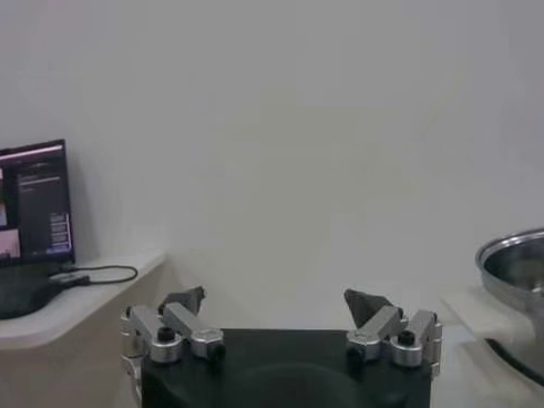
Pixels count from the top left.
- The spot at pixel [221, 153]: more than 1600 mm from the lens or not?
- no
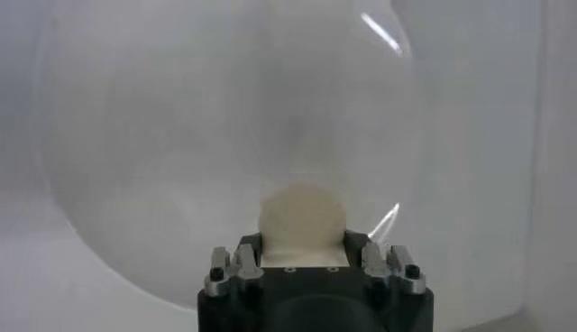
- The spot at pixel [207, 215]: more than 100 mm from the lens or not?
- yes
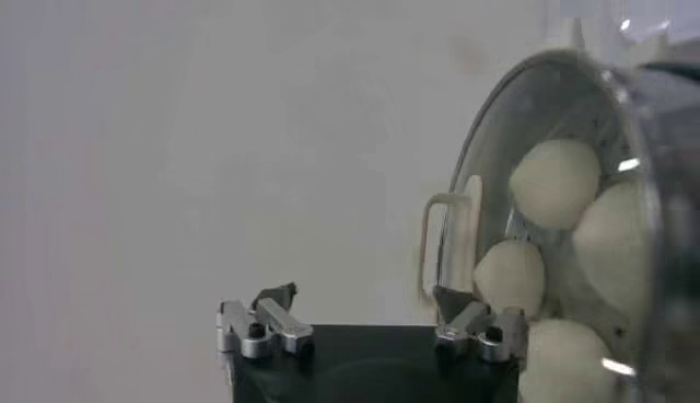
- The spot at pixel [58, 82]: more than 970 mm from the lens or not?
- no
